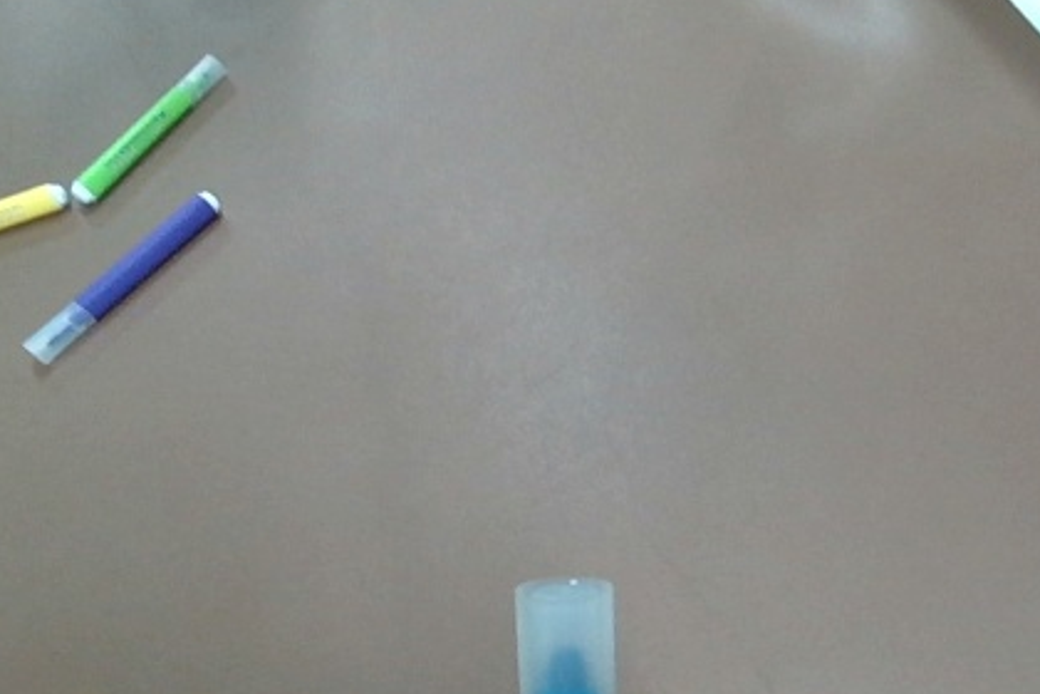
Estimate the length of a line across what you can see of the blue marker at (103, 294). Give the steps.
Physical span ≈ 13.1 cm
Edges: (33, 356), (214, 199)
Span in the image = √((214 - 33)² + (356 - 199)²) = 240 px
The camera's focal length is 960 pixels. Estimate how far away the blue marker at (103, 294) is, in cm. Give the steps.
Distance from the camera = focal length · physical span / span in the image = 960 · 13.1 / 240 = 52.4 cm
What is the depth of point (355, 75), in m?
0.624
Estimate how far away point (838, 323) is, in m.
0.470
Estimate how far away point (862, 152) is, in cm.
53.2
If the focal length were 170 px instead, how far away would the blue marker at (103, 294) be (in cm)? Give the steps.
Distance from the camera = focal length · physical span / span in the image = 170 · 13.1 / 240 = 9.3 cm
